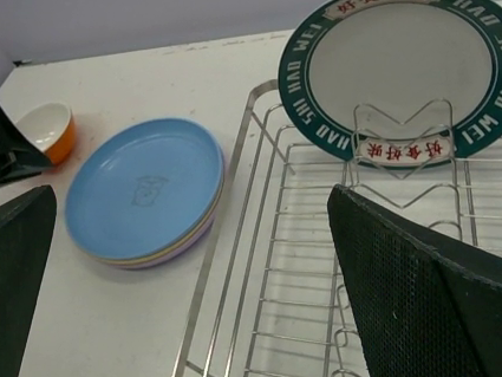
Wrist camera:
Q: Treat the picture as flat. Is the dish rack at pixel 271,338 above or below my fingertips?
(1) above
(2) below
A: (2)
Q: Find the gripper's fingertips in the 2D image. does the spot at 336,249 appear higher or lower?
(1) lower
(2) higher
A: (1)
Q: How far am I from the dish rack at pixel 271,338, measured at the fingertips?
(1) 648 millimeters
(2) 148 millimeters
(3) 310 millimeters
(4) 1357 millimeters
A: (3)
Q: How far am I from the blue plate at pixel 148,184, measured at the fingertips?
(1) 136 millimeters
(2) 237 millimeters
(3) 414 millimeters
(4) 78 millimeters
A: (3)
